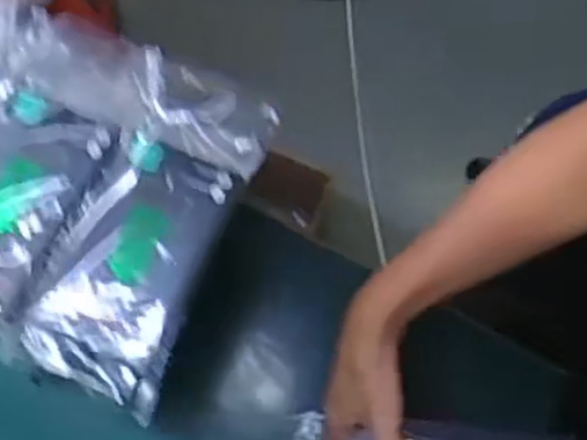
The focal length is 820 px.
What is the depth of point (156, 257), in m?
0.496
